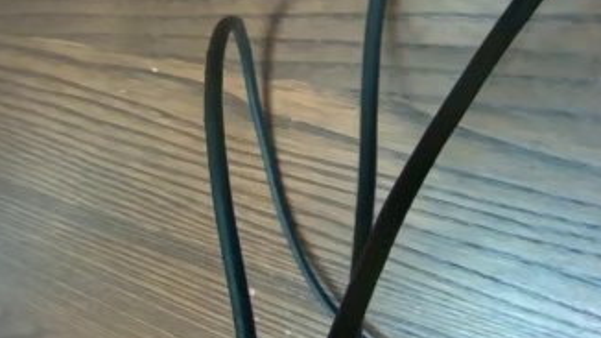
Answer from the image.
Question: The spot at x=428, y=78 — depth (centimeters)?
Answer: The depth is 15.7 cm.

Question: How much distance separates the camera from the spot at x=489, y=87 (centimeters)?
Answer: Estimated at 15.0 cm.

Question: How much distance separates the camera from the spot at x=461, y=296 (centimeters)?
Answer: 17.8 cm or so.

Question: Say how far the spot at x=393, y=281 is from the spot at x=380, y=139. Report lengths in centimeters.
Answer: About 4.8 cm.

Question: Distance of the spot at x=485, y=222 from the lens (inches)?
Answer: Its depth is about 6.5 in.

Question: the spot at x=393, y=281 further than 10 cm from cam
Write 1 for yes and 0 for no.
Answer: 1

